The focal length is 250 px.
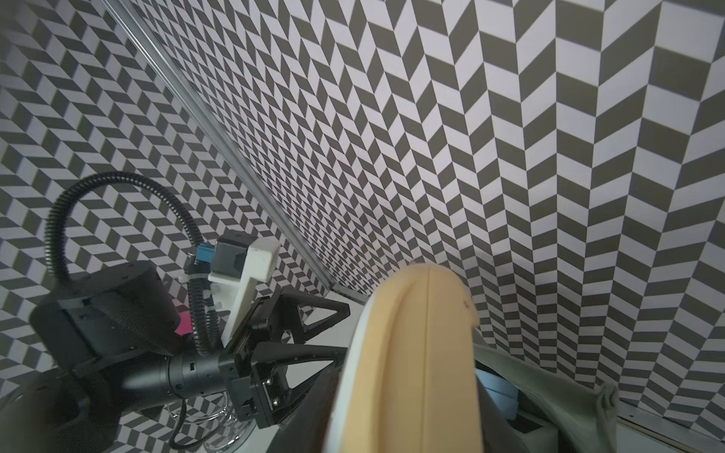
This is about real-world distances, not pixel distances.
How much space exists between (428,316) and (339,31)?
276mm

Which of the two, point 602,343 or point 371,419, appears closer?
point 371,419

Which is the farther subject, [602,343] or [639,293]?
[602,343]

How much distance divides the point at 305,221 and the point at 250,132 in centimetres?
22.2

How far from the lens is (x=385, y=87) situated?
25.9 centimetres

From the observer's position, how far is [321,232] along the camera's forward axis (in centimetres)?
60.8

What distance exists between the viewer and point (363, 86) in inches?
10.82

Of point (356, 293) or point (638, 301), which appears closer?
point (638, 301)

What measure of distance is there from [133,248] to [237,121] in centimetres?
32.3

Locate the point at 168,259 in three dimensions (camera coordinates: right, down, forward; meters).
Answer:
(-0.448, 0.059, 0.565)

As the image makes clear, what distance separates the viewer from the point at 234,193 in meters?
0.651

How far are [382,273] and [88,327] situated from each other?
43.1 cm

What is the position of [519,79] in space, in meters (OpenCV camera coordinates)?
(0.111, -0.105, 0.189)

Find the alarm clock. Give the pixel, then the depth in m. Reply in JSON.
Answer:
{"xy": [415, 353], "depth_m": 0.070}

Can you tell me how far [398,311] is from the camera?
79mm

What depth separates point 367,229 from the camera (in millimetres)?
470

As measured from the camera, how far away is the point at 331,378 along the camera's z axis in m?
0.075

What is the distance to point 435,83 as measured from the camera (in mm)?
226
